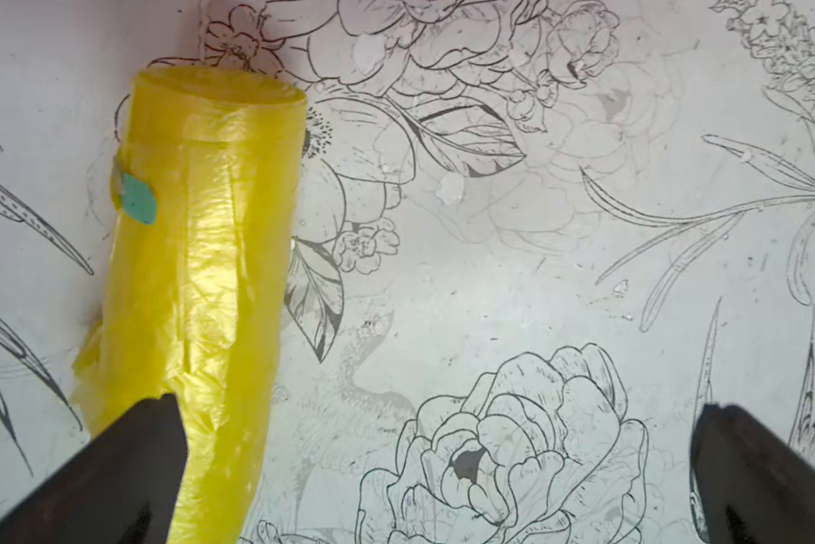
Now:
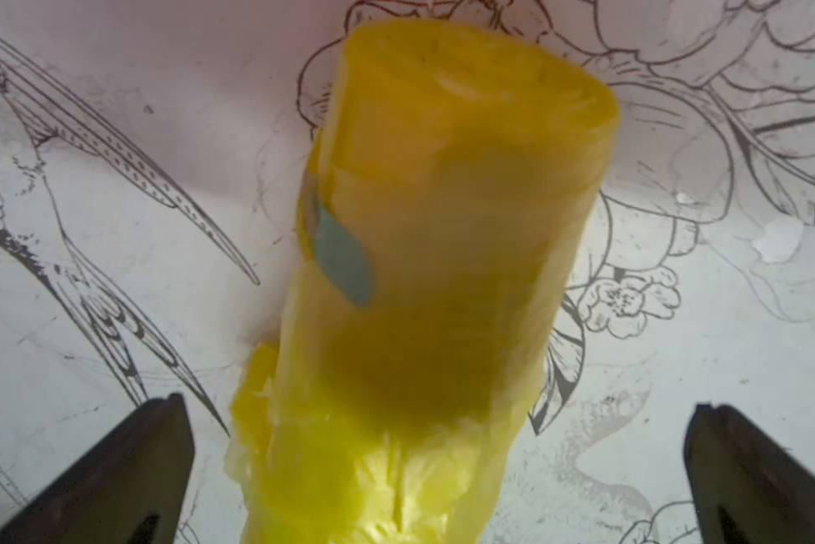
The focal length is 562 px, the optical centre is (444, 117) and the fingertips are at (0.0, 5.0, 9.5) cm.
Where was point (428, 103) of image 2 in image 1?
[178, 97]
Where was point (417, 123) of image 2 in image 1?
[173, 108]
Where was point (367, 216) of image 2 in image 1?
[150, 169]
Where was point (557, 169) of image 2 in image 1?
[264, 127]
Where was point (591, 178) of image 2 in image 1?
[287, 131]
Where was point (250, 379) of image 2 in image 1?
[86, 343]
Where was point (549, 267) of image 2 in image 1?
[272, 192]
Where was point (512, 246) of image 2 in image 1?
[242, 178]
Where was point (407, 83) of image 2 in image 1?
[165, 88]
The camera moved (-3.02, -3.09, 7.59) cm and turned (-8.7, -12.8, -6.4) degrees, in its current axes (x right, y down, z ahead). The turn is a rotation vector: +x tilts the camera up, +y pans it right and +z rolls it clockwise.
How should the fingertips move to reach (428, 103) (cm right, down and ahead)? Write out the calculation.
Match in image 1: (178, 97)
Lens distortion: small
Without the rotation = (178, 97) rotated by (8.7, 12.8, 6.4) degrees = (324, -6)
Shift in y = -6 − 103 = -109 px
Pixels from centre = -6 − 117 = -123 px
Depth = (focal length × move down − pixels from centre × move ahead) / shift = (562 × (-3.09) − (-123) × 7.59) / (-109) = (-1736.58 − (-933.57)) / (-109) = -803.01 / (-109) = 7.4 cm
Right of the camera = (x − centre x) × depth / focal length = (428 − 444) × 7.4 / 562 = -0.2 cm
Down from the camera = (y − centre y) × depth / focal length = (103 − 117) × 7.4 / 562 = -0.2 cm
Offset = (right, down, depth) − fingertips = (-0.2, -0.2, 7.4) − (0.0, 5.0, 9.5) = (-0.2, -5.2, -2.1) cm
Between the fingers? no
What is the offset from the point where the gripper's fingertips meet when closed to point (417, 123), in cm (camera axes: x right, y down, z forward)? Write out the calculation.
Match in image 1: (173, 108)
Lens distortion: small
Without the rotation = (173, 108) rotated by (8.7, 12.8, 6.4) degrees = (319, 4)
Shift in y = 4 − 123 = -119 px
Pixels from centre = 4 − 117 = -113 px
Depth = (focal length × move down − pixels from centre × move ahead) / shift = (562 × (-3.09) − (-113) × 7.59) / (-119) = (-1736.58 − (-857.67)) / (-119) = -878.91 / (-119) = 7.4 cm
Right of the camera = (x − centre x) × depth / focal length = (417 − 444) × 7.4 / 562 = -0.4 cm
Down from the camera = (y − centre y) × depth / focal length = (123 − 117) × 7.4 / 562 = 0.1 cm
Offset = (right, down, depth) − fingertips = (-0.4, 0.1, 7.4) − (0.0, 5.0, 9.5) = (-0.4, -4.9, -2.1) cm
Between the fingers? no
